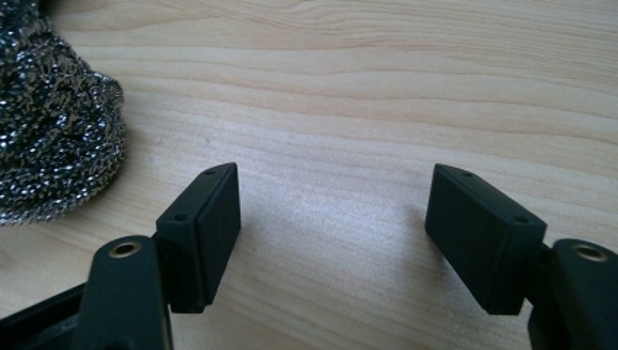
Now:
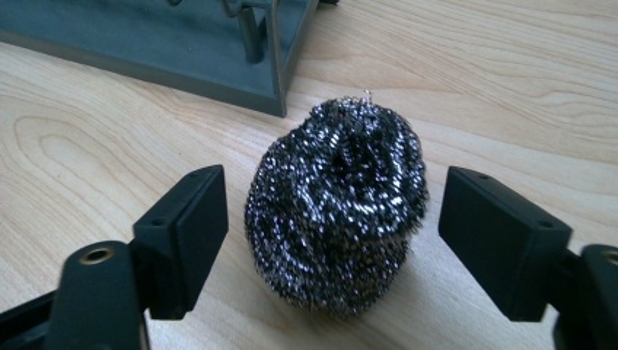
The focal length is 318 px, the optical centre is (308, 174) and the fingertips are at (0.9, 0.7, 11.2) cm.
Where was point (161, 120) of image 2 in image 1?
out of view
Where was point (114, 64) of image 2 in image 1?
out of view
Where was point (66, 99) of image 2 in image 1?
out of view
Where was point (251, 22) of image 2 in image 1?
out of view
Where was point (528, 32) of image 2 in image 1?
out of view
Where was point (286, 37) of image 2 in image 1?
out of view
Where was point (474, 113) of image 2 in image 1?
[228, 31]
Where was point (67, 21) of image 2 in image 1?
out of view
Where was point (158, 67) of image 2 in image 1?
out of view
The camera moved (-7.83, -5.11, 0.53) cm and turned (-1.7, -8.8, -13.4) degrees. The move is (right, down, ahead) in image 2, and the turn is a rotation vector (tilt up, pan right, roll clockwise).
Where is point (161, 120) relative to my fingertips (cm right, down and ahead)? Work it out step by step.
Same point in image 1: out of view, so can't triangulate
Estimated depth ~ 16.0 cm
Right of the camera = (x - centre x) * depth / focal length = (161 - 308) * 16.0 / 318 = -7.4 cm
Down from the camera = (y - centre y) * depth / focal length = (120 - 174) * 16.0 / 318 = -2.7 cm
From the fingertips = (right, down, depth) - fingertips = (-7.4, -2.7, 16.0) - (0.9, 0.7, 11.2) = (-8.3, -3.4, 4.8) cm
Would closing now pinch that exact spot? no
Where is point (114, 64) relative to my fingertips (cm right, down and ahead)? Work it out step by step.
Same point in image 1: out of view, so can't triangulate
Estimated depth ~ 17.0 cm
Right of the camera = (x - centre x) * depth / focal length = (114 - 308) * 17.0 / 318 = -10.4 cm
Down from the camera = (y - centre y) * depth / focal length = (64 - 174) * 17.0 / 318 = -5.9 cm
From the fingertips = (right, down, depth) - fingertips = (-10.4, -5.9, 17.0) - (0.9, 0.7, 11.2) = (-11.3, -6.6, 5.8) cm
Would closing now pinch that exact spot? no
